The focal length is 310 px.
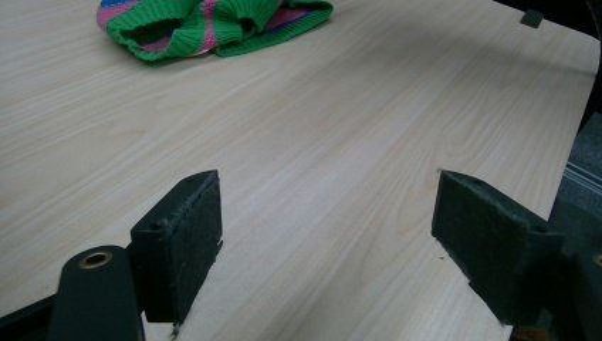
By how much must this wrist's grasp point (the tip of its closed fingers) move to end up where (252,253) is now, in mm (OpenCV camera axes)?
(-35, 37, 47)

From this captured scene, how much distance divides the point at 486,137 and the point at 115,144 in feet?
0.861

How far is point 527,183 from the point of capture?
0.205 metres

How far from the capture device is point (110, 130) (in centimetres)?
20.3

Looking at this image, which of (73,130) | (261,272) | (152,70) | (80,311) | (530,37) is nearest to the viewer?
(80,311)

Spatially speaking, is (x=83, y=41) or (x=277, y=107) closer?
(x=277, y=107)

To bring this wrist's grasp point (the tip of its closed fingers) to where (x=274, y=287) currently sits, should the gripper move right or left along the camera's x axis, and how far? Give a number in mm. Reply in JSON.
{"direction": "left", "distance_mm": 23}

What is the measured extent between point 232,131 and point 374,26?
21.3cm

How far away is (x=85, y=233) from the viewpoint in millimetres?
158

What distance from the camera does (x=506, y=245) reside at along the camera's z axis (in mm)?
71

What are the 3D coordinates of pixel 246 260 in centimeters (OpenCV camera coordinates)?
(-2.7, 4.6, 15.7)

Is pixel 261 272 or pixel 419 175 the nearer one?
pixel 261 272

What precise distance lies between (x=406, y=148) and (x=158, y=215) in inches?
7.23

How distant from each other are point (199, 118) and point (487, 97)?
24.1 cm

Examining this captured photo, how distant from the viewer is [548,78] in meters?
0.294

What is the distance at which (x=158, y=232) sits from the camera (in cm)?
6.5

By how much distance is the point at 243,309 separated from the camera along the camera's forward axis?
14.2 cm

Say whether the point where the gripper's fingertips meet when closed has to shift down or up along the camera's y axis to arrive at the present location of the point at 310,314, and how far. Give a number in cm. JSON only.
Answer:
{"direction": "down", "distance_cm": 6.1}

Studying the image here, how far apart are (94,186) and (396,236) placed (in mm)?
175

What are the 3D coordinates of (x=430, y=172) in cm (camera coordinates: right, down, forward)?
(8.8, 0.2, 20.4)

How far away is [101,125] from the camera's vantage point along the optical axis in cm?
20.4

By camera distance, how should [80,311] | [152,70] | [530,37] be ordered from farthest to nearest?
[530,37]
[152,70]
[80,311]

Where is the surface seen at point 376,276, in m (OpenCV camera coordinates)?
(0.040, 0.054, 0.157)

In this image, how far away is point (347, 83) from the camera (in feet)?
0.850

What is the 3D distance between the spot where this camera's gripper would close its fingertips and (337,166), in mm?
90

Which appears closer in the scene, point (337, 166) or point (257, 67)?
point (337, 166)
